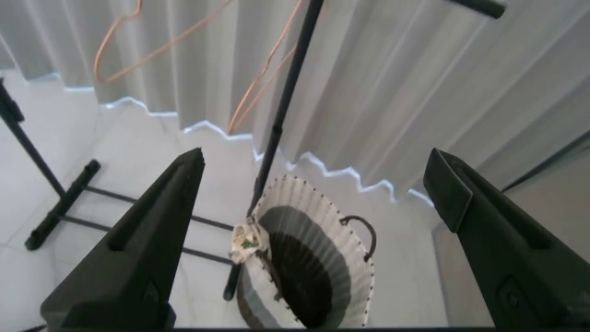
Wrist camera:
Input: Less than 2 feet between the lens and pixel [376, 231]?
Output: No
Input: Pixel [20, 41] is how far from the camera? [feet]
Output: 4.4
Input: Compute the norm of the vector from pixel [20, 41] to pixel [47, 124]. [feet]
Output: 1.3
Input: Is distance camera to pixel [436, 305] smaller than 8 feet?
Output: Yes
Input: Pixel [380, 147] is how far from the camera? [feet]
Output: 4.6
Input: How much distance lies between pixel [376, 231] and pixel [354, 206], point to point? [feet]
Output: 0.5
